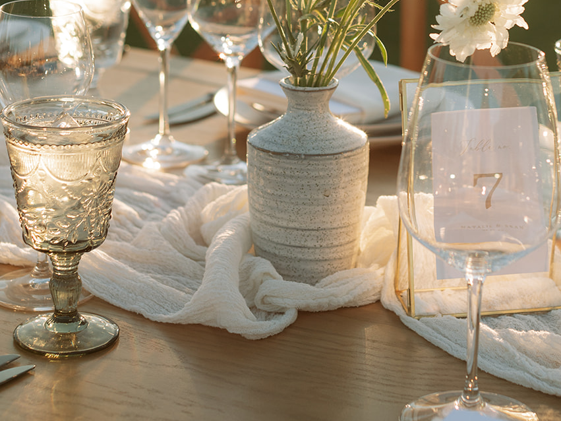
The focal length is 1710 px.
Question: is the speckled stoneware vase at pixel (306,187) over 2 in wide
Reply YES or NO.
Answer: YES

Question: Which is farther away in this picture, the wine glass at pixel (479,188) or the speckled stoneware vase at pixel (306,187)?
Answer: the speckled stoneware vase

Question: Would a 2 in slot accommodate the wine glass at pixel (479,188) widthwise? Reply YES or NO.
Answer: NO

Question: What's the span of the wine glass at pixel (479,188) along its longest direction, in inches?
Answer: about 8.0 in

